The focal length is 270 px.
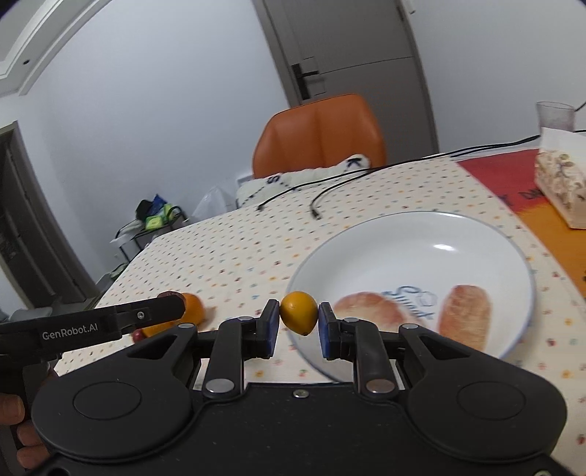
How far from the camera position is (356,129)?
767 mm

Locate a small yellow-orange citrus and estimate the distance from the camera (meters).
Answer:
(298, 311), 0.125 meters

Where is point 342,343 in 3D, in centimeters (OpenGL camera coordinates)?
(1.5, -3.7, -9.4)

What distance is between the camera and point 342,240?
28.2 centimetres

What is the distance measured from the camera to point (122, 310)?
6.81 inches

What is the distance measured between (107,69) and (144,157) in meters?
0.817

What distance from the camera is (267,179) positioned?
34.68 inches

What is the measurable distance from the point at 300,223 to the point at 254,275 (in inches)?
5.00

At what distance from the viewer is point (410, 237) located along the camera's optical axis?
0.881 ft

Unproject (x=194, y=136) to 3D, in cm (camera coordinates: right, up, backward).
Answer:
(-72.1, 71.4, -164.8)

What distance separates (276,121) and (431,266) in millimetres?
842

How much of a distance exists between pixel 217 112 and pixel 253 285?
1600mm

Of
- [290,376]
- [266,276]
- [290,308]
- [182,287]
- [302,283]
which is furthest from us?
[182,287]

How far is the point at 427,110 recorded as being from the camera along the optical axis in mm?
1456

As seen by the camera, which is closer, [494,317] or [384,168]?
[494,317]

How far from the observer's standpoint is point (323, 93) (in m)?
1.469

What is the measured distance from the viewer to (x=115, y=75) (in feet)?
4.513

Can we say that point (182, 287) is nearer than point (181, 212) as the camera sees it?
Yes
